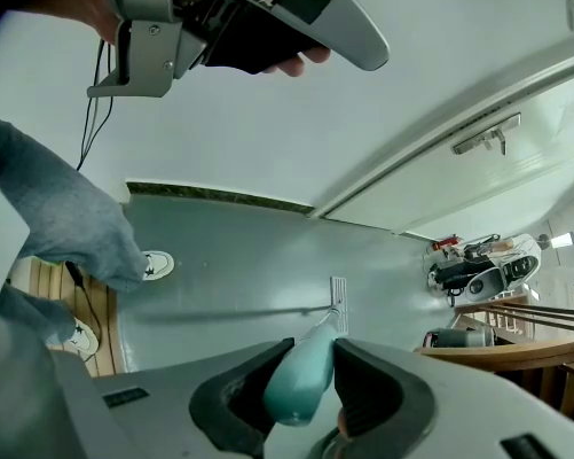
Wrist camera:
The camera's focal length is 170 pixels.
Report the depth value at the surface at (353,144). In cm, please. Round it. Somewhere near 74 cm.
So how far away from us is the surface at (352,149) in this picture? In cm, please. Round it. Roughly 77 cm from the viewpoint.
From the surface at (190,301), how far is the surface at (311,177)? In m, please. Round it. About 0.88 m apart.
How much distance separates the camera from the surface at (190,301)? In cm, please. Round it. The surface at (190,301) sits about 75 cm away.
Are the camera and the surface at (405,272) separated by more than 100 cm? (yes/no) Yes
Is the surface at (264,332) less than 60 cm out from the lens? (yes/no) No
